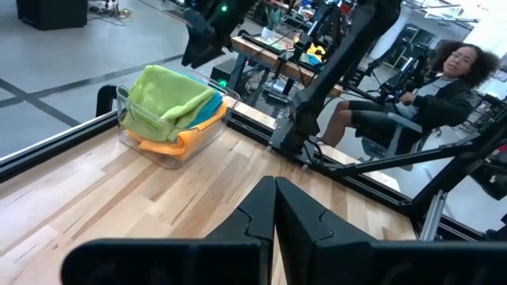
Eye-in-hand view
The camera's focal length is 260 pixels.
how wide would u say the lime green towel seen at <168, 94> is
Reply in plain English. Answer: 130 mm
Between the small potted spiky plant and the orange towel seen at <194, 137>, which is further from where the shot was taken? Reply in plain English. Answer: the small potted spiky plant
